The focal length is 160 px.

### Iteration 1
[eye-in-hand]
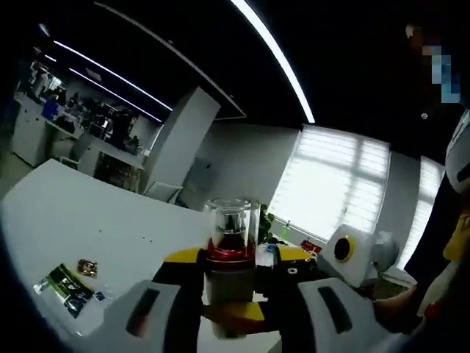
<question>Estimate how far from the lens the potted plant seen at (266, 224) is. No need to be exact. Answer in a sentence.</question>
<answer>The depth is 99 cm.</answer>
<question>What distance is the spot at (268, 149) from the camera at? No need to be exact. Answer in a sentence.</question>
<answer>That's 298 cm.</answer>
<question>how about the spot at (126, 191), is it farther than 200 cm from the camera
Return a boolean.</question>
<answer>false</answer>
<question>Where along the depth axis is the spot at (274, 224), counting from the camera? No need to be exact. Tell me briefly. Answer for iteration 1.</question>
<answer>237 cm.</answer>
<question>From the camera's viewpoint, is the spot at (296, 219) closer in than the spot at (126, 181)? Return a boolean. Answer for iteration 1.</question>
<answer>true</answer>

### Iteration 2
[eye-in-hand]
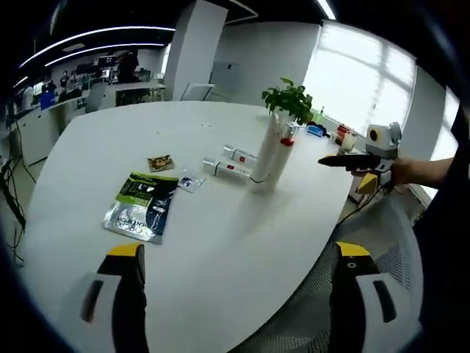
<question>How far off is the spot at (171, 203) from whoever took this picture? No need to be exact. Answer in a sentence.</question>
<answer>It's roughly 27 cm from the lens.</answer>

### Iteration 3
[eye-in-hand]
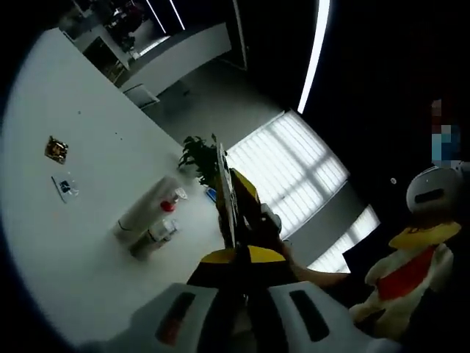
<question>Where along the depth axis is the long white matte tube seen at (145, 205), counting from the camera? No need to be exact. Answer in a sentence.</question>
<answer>The long white matte tube seen at (145, 205) sits about 23 cm away.</answer>
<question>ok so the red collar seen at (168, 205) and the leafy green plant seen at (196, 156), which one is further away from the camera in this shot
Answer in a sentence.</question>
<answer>The leafy green plant sits farther back.</answer>
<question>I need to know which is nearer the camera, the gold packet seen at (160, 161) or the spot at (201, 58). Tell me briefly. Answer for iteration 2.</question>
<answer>the gold packet seen at (160, 161)</answer>
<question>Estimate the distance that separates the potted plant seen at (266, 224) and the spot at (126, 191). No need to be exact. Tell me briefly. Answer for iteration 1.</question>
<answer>~102 cm</answer>
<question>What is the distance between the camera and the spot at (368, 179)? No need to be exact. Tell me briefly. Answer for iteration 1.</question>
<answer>Maybe 175 cm.</answer>
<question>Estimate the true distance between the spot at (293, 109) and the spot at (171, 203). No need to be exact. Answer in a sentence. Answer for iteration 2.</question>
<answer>They're about 92 cm apart.</answer>
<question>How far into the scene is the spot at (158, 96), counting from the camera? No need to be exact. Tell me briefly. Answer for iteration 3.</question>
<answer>Maybe 312 cm.</answer>
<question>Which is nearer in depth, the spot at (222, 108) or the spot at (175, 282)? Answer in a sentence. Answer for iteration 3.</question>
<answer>The spot at (175, 282) is nearer.</answer>
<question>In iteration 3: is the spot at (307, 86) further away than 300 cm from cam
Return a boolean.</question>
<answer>false</answer>
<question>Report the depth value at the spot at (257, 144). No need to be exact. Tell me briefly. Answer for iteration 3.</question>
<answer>Around 270 cm.</answer>
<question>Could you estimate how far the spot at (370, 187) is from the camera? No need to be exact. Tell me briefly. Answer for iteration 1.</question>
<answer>Close to 170 cm.</answer>
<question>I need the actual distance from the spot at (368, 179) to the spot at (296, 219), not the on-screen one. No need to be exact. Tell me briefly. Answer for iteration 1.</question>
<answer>Approximately 135 cm.</answer>
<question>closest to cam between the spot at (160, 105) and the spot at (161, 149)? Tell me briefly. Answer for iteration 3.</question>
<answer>The spot at (161, 149), it seems.</answer>
